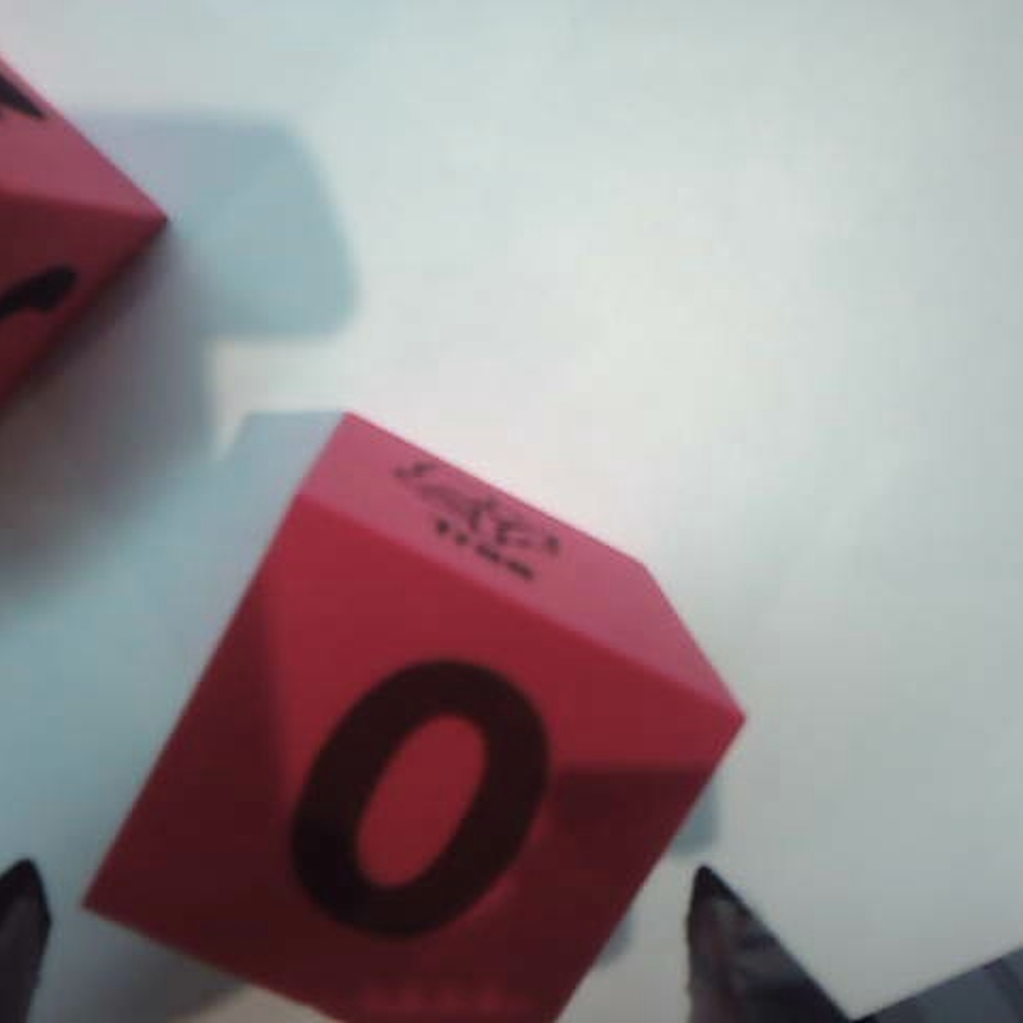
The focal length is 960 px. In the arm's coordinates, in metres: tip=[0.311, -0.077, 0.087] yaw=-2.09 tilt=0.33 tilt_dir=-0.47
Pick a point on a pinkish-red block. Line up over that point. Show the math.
Pinkish-red block: pixel (420, 747)
Where the gripper would land: (367, 875)
Offset right in the image ≈ 0.005 m
Offset up in the image ≈ 0.014 m
Image right, in the arm's axes = (cos(yaw), sin(yaw)) = (cos(-2.09), sin(-2.09)) = (-0.496, -0.868)
Image up, in the arm's axes = (-sin(yaw), cos(yaw)) = (0.868, -0.496)
Move = offset right × image right + offset up × image up = 0.005 × (-0.496, -0.868) + 0.014 × (0.868, -0.496) = (0.010, -0.011) m
New position = tip + move = (0.311, -0.077) + (0.010, -0.011) = (0.321, -0.088) m
Distance to move = √(0.010² + (-0.011)²) = 0.015 m
Lined up before the move (within 0.02 m)? 0.015 < 0.02, so yes
